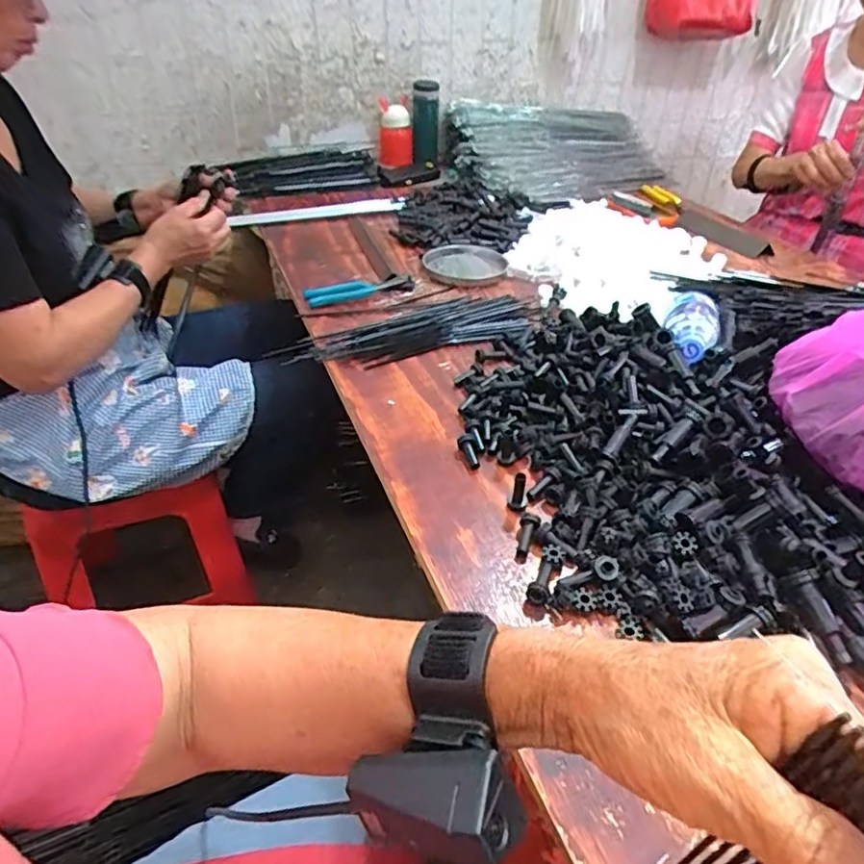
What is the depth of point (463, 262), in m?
0.981
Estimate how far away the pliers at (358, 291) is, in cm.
89.3
